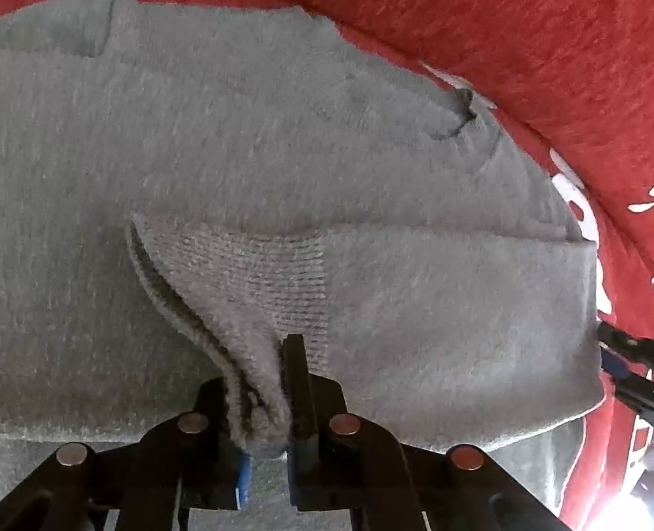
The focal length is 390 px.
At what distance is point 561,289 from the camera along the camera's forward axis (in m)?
0.250

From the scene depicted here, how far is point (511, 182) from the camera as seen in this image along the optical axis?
0.840 feet

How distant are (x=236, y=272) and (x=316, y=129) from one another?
0.083 meters

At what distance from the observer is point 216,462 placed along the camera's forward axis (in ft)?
0.250

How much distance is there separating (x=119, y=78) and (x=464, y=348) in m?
0.189

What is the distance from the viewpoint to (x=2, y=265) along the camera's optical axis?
0.094 meters

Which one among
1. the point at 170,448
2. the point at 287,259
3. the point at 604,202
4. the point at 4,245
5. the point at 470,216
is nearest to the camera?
the point at 170,448

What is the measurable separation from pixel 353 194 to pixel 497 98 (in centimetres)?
19.7

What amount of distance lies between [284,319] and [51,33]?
153 mm

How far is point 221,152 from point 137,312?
0.070 metres

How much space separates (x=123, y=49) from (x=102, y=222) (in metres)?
0.078

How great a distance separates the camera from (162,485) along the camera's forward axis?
2.37 inches

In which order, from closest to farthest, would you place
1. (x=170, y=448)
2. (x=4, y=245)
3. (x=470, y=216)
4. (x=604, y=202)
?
(x=170, y=448) → (x=4, y=245) → (x=470, y=216) → (x=604, y=202)

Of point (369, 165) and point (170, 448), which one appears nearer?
point (170, 448)

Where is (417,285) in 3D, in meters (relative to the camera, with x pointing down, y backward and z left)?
(0.009, -0.170, -0.040)

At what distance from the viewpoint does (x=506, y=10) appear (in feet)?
0.594

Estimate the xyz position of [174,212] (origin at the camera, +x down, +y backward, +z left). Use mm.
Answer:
(-19, -130, 53)

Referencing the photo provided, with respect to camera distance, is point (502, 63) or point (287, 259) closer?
point (287, 259)

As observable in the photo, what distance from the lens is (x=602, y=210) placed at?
42.9 cm

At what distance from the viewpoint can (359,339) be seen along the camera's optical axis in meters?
0.150

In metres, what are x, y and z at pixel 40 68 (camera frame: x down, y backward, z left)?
(-0.074, -0.104, 0.105)

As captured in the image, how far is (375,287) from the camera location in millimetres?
158
